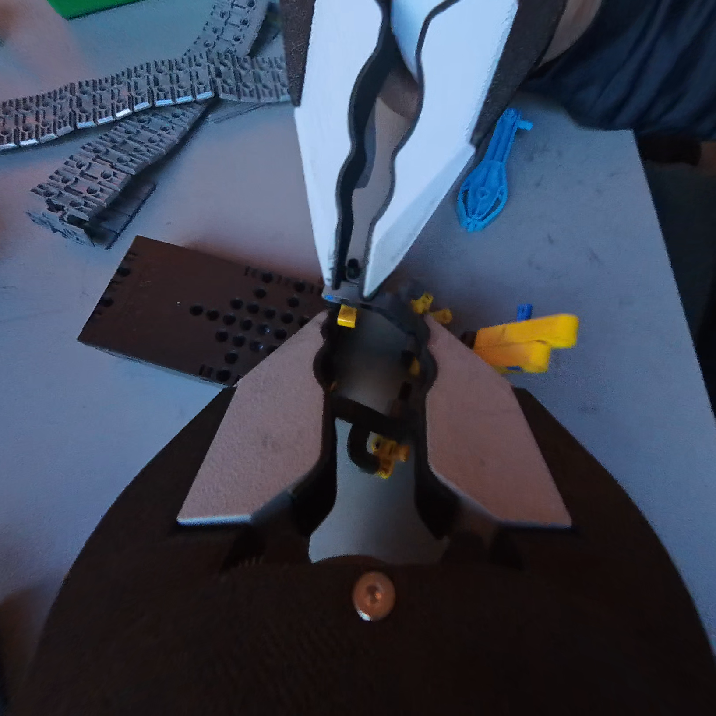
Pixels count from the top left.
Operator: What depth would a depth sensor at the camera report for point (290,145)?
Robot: The camera is 217 millimetres from point (290,145).
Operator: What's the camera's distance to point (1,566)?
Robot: Around 161 millimetres.
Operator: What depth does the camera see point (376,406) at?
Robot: Maybe 158 millimetres.
